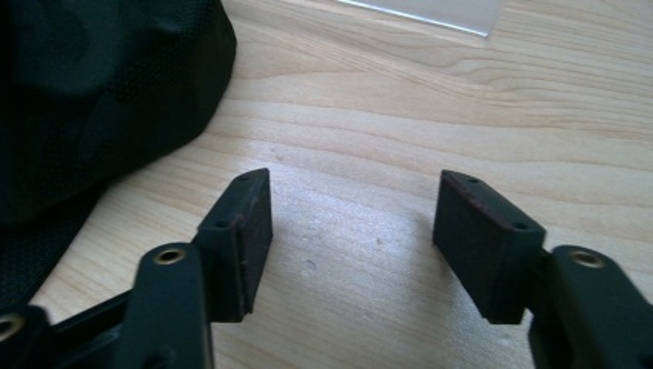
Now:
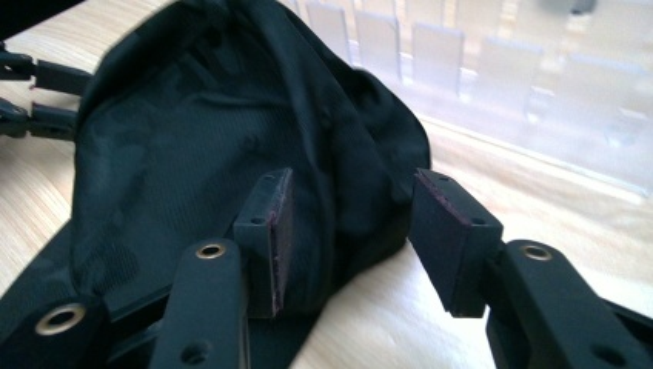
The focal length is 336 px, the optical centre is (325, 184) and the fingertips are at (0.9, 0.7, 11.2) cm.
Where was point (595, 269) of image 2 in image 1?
[439, 121]
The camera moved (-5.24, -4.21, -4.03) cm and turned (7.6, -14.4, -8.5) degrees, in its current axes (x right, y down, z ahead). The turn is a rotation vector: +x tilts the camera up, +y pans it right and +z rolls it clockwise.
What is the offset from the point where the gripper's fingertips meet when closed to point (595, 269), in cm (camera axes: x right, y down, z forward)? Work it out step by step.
Same point in image 1: (439, 121)
Lens distortion: small
Without the rotation = (439, 121) rotated by (-7.6, 14.4, 8.5) degrees = (548, 187)
Parallax in y = 187 − 269 = -82 px
Pixels from centre = 187 − 184 = 3 px
Depth = (focal length × move down − pixels from centre × move ahead) ÷ parallax = (336 × (-4.21) − 3 × (-4.03)) ÷ (-82) = (-1414.56 − (-12.09)) ÷ (-82) = -1402.47 ÷ (-82) = 17.1 cm
Right of the camera ≈ 13.9 cm
Down from the camera ≈ 4.4 cm
Offset = (right, down, depth) − fingertips = (13.9, 4.4, 17.1) − (0.9, 0.7, 11.2) = (13.0, 3.7, 5.9) cm
Is that point where the fingertips would close? no
